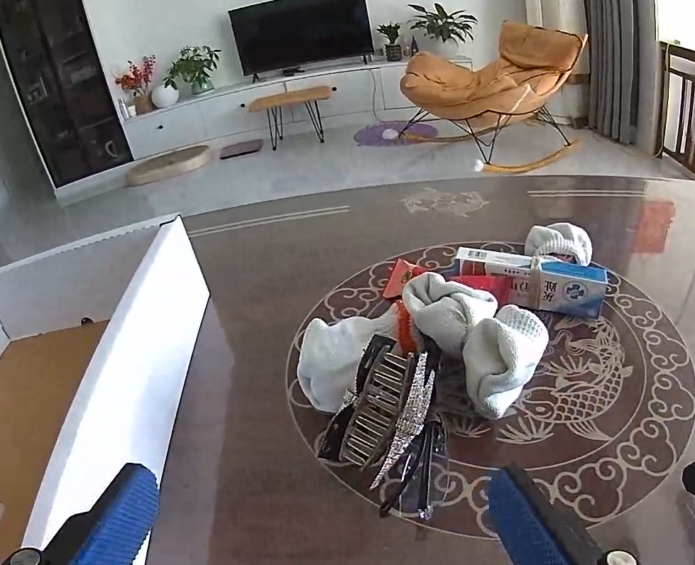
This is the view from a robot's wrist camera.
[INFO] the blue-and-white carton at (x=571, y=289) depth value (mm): 347
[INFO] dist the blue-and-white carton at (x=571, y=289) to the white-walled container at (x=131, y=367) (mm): 358
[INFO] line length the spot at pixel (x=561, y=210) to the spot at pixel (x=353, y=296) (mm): 317
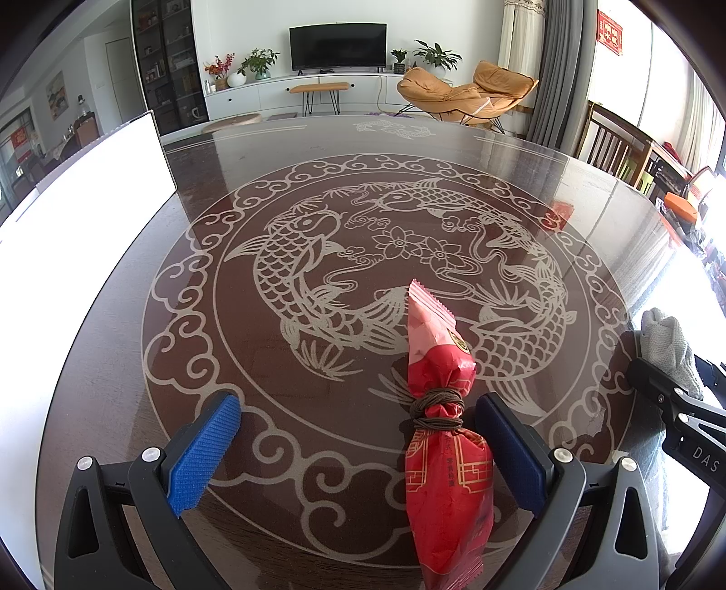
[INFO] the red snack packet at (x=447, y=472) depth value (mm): 74
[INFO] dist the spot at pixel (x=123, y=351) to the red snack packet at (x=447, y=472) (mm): 180
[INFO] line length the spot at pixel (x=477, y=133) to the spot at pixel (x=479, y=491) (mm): 469
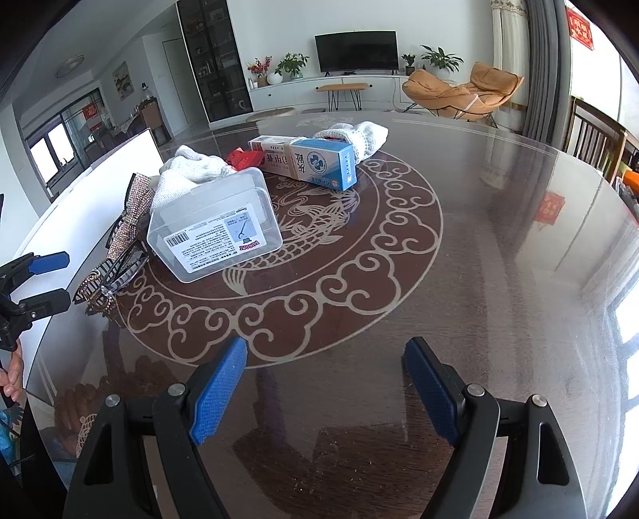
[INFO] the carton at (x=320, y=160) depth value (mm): 202
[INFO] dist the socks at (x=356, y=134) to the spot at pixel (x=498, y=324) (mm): 215
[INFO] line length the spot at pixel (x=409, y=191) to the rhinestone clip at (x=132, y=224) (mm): 266
